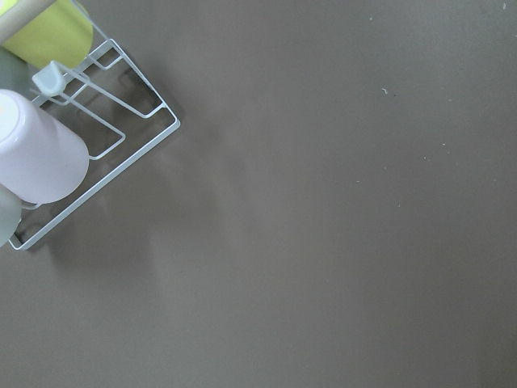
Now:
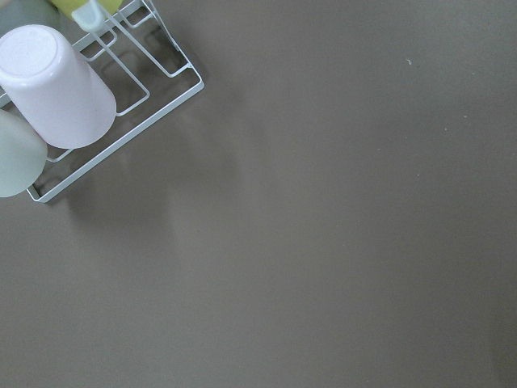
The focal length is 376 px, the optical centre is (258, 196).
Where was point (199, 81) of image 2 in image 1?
[175, 120]
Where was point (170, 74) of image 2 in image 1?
[145, 115]
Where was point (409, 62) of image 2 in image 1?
[385, 91]
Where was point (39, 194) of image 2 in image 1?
[20, 241]
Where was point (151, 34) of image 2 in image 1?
[125, 74]
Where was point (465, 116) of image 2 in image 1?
[444, 144]
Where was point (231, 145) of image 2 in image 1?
[210, 183]
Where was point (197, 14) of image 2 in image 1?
[170, 51]
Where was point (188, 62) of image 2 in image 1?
[163, 102]
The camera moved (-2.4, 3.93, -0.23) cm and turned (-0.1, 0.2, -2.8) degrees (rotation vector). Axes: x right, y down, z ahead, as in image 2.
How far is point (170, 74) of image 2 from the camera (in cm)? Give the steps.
Same point in image 1: (145, 115)
Lens distortion: small
With the camera's turn undone = (145, 115) rotated by (0.1, -0.2, 2.8) degrees = (148, 109)
Disparity in y = 109 - 74 = 35 px
Pixels from centre = 109 - 196 = -87 px
Depth = (focal length * move down - pixels from centre * move ahead) / disparity = (376 * 3.93 - (-87) * (-0.23)) / 35 = (1477.68 - 20.01) / 35 = 1457.67 / 35 = 41.6 cm
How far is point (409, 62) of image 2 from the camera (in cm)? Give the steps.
Same point in image 1: (385, 91)
Lens distortion: small
With the camera's turn undone = (385, 91) rotated by (0.1, -0.2, 2.8) degrees = (389, 97)
Disparity in y = 97 - 62 = 35 px
Pixels from centre = 97 - 196 = -99 px
Depth = (focal length * move down - pixels from centre * move ahead) / disparity = (376 * 3.93 - (-99) * (-0.23)) / 35 = (1477.68 - 22.77) / 35 = 1454.91 / 35 = 41.6 cm
